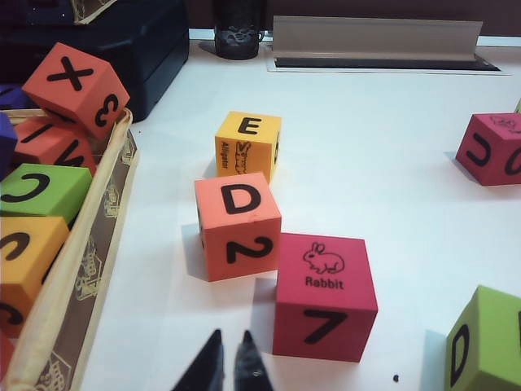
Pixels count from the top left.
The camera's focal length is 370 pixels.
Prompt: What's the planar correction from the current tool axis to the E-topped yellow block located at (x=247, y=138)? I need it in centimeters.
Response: left: 1.0, down: 2.9

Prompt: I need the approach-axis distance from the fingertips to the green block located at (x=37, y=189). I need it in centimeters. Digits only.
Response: 14.8

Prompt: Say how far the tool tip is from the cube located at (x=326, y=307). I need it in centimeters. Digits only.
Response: 9.9

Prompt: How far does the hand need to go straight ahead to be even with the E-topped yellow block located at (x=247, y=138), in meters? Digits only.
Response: 0.232

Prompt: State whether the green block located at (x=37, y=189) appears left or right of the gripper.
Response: left

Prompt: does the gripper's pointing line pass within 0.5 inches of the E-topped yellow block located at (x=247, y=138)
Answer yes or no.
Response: no

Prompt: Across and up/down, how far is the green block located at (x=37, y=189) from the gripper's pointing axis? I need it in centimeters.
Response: left: 14.2, down: 3.4

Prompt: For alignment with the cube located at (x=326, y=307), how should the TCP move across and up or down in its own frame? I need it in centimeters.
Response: right: 3.8, down: 5.8

